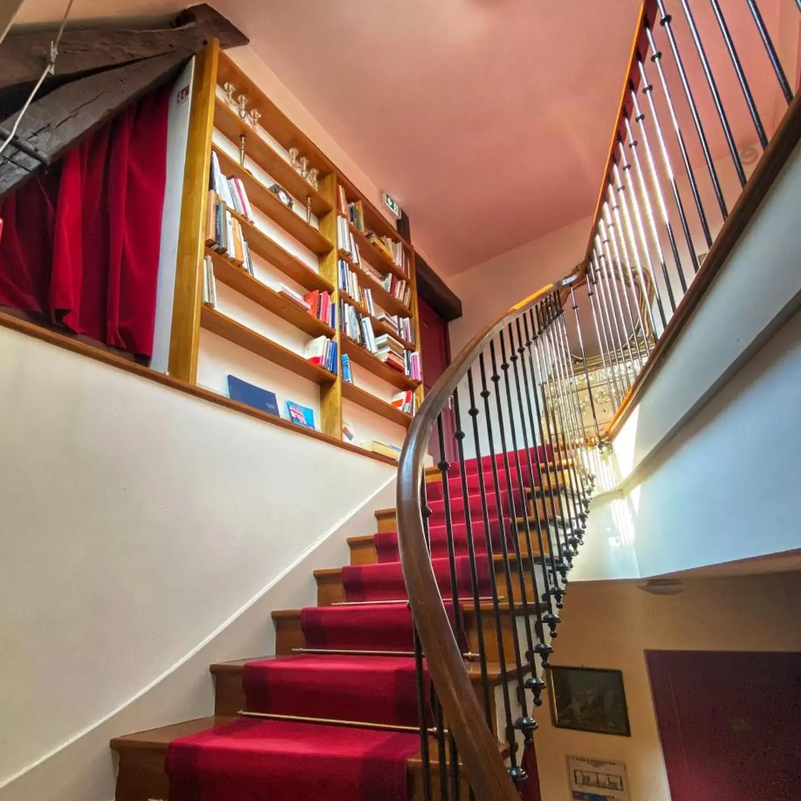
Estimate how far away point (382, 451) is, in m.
3.47
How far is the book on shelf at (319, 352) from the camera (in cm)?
310.7
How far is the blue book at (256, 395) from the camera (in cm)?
265.6
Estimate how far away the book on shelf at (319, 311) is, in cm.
315.6
